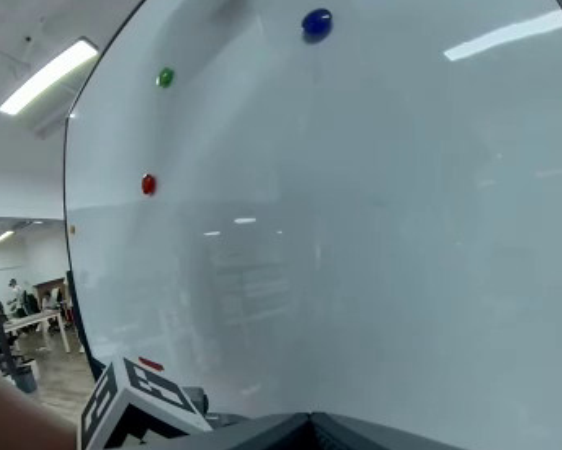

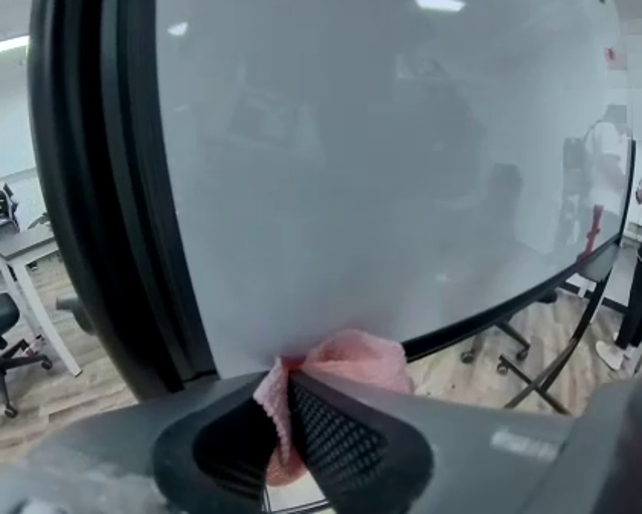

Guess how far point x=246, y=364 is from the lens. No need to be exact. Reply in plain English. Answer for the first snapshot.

Point x=246, y=364 is at a depth of 0.26 m.

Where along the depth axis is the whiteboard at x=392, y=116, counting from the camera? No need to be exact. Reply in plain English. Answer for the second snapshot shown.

Looking through the camera, the whiteboard at x=392, y=116 is about 0.09 m away.

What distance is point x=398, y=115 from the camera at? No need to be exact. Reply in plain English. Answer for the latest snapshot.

The camera sees point x=398, y=115 at a depth of 0.09 m.

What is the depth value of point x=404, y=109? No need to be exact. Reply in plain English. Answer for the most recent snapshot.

The distance from the camera to point x=404, y=109 is 0.09 m.

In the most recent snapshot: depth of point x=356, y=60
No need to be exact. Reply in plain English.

The photo places point x=356, y=60 at a depth of 0.08 m.

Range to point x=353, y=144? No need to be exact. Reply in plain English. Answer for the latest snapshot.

From where the picture was taken, point x=353, y=144 is about 0.09 m away.

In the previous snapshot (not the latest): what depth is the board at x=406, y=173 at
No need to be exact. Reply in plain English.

The board at x=406, y=173 is at a depth of 0.18 m.

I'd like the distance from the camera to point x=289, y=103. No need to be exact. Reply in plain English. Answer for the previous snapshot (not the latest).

The camera is separated from point x=289, y=103 by 0.24 m.

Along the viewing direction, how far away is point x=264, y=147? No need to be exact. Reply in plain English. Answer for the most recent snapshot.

In camera coordinates, point x=264, y=147 has a depth of 0.08 m.

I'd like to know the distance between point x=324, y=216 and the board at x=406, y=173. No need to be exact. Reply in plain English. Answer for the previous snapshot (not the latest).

Straight-line distance, point x=324, y=216 to the board at x=406, y=173: 0.07 m.

